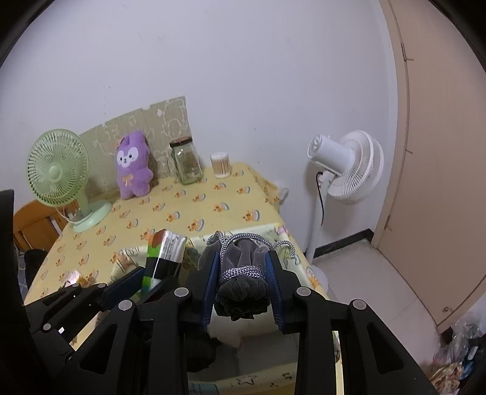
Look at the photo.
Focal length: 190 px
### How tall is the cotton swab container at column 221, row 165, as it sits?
It's 0.068 meters tall.

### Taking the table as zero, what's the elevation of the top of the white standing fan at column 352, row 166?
It reaches 0.089 meters.

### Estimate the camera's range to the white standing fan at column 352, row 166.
Close to 0.541 meters.

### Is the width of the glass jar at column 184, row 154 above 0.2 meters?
no

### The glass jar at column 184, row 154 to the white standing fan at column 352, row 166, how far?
It's about 0.544 meters.

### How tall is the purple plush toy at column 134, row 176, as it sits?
Its top is 0.181 meters up.

